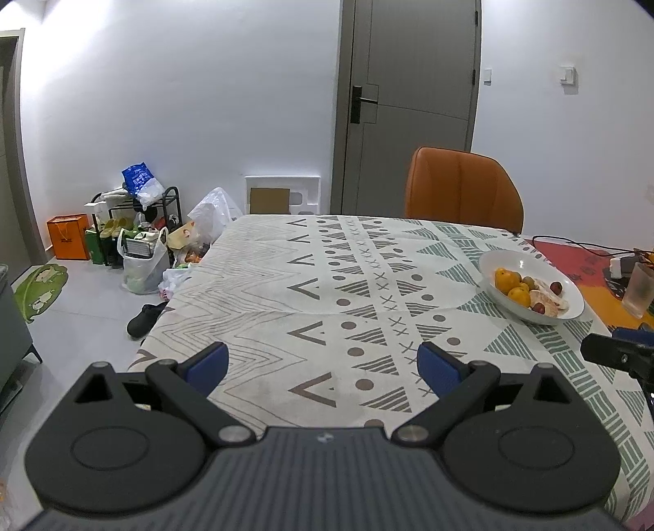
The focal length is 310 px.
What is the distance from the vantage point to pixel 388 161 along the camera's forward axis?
178.3 centimetres

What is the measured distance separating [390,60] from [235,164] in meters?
1.16

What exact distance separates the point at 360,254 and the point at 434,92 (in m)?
1.62

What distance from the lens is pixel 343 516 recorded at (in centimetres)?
3.8

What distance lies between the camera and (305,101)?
159.2 cm

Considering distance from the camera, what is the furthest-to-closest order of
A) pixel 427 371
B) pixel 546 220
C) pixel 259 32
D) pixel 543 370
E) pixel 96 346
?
pixel 259 32, pixel 96 346, pixel 546 220, pixel 427 371, pixel 543 370

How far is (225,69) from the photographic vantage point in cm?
145.6

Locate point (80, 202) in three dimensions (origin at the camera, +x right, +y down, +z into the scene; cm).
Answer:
(-189.6, -54.6, 175.2)

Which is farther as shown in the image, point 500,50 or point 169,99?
point 169,99

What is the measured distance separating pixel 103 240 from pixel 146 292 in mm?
600

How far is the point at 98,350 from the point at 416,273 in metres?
1.53

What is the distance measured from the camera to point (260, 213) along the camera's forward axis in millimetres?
1859

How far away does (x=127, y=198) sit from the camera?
1.65m

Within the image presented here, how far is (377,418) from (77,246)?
2.52m

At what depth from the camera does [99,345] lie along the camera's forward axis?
1216 mm

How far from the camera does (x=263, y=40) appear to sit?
1378 millimetres

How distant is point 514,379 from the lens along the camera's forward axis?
0.08 meters

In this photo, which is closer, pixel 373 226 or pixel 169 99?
pixel 373 226

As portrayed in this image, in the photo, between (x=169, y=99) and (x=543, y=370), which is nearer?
(x=543, y=370)

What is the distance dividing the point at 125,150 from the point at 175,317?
6.406ft

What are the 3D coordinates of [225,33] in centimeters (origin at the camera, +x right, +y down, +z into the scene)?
(-59.2, -143.7, 132.8)

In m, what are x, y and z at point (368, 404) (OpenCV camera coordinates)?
(0.042, 0.126, 0.271)

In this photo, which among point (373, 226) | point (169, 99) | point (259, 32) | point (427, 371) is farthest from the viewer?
point (169, 99)
